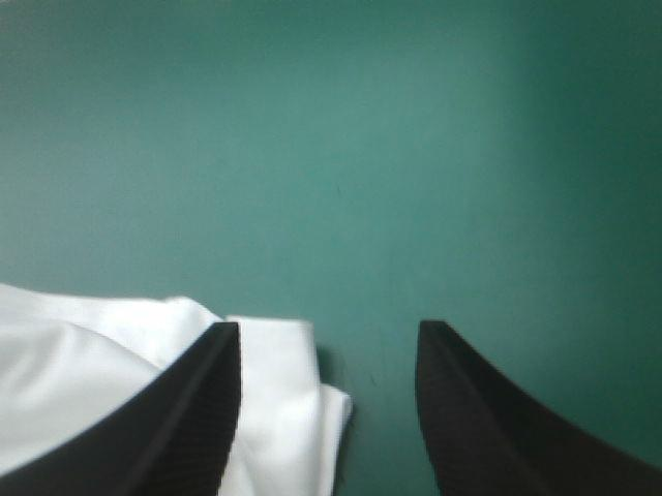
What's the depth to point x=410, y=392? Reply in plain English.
The camera depth at point x=410, y=392 is 18cm.
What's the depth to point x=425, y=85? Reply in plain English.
The camera depth at point x=425, y=85 is 26cm.
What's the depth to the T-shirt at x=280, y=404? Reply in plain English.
The camera depth at the T-shirt at x=280, y=404 is 17cm.
